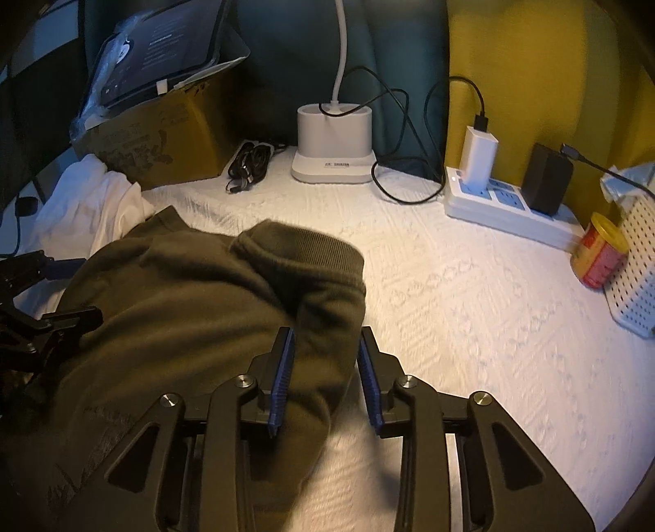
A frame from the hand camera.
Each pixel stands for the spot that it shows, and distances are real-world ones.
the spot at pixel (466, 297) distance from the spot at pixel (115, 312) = 26 cm.
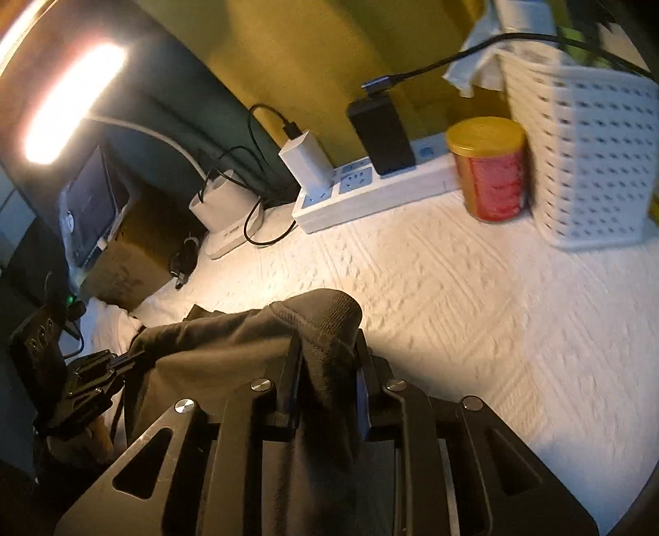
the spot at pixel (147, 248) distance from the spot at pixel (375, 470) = 44 cm.
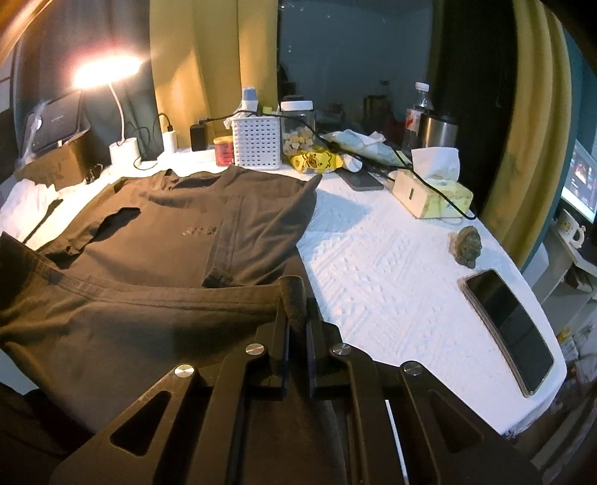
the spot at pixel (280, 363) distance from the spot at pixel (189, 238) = 24 cm.
